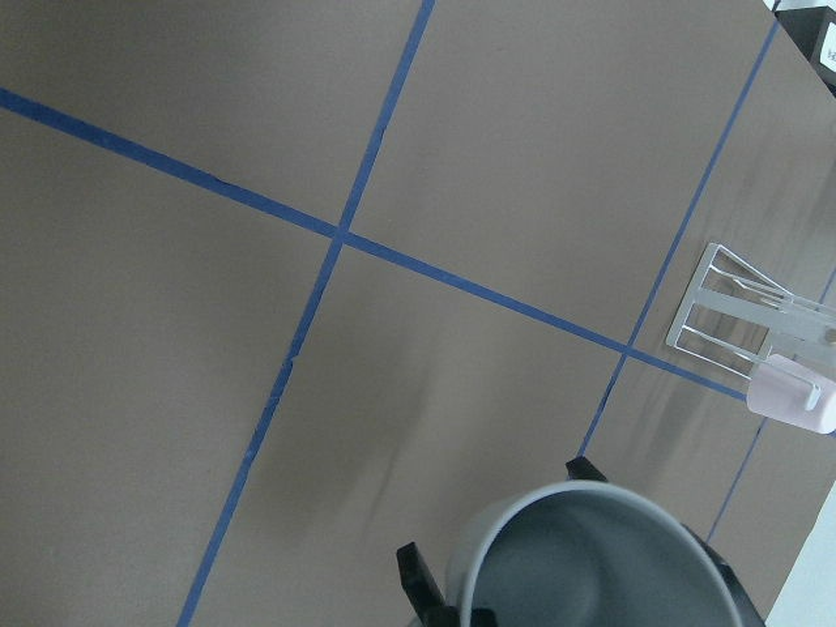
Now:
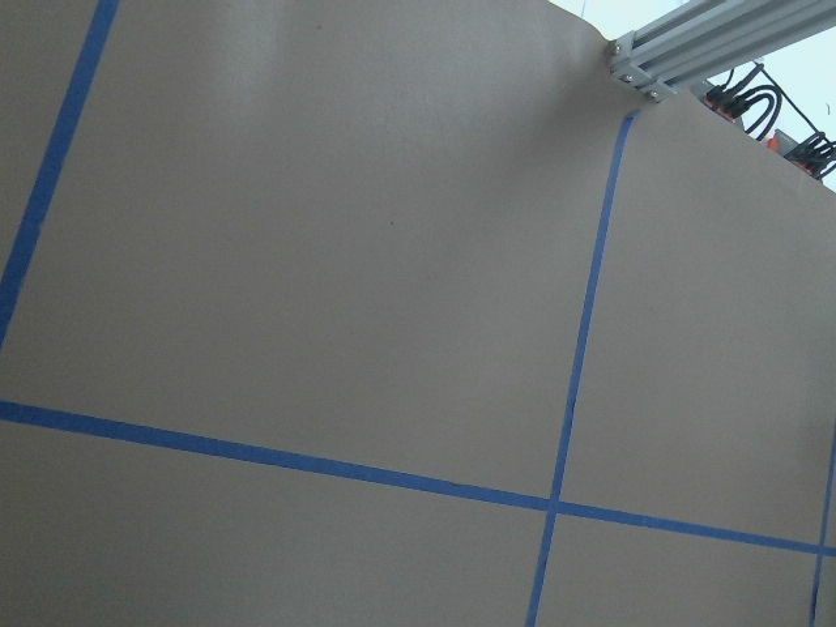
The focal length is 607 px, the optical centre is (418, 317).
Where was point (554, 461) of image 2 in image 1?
[349, 188]
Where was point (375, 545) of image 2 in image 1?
[112, 222]
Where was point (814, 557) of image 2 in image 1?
[618, 355]
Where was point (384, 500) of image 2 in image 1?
[127, 176]
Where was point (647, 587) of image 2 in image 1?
[434, 339]
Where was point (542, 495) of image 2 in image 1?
[329, 221]
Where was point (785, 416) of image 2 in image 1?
[624, 212]
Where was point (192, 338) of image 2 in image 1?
out of view
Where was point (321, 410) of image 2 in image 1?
[46, 47]
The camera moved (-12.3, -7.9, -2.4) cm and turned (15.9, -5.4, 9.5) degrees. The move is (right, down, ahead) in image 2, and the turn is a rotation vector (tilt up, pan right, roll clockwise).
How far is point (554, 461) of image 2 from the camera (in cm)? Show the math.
Match in image 1: (349, 188)
Lens distortion: small
Without the rotation = (349, 188) rotated by (-15.9, 5.4, -9.5) degrees = (401, 366)
Shift in x = 401 − 554 = -153 px
Pixels from centre = 401 − 418 = -17 px
Depth = (focal length × move right − pixels from centre × move ahead) ÷ shift = (607 × (-12.3) − (-17) × (-2.4)) ÷ (-153) = (-7466.1 − 40.8) ÷ (-153) = -7506.9 ÷ (-153) = 49.1 cm
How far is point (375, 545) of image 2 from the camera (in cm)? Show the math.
Match in image 1: (112, 222)
Lens distortion: small
Without the rotation = (112, 222) rotated by (-15.9, 5.4, -9.5) degrees = (182, 437)
Shift in x = 182 − 375 = -193 px
Pixels from centre = 182 − 418 = -236 px
Depth = (focal length × move right − pixels from centre × move ahead) ÷ shift = (607 × (-12.3) − (-236) × (-2.4)) ÷ (-193) = (-7466.1 − 566.4) ÷ (-193) = -8032.5 ÷ (-193) = 41.6 cm
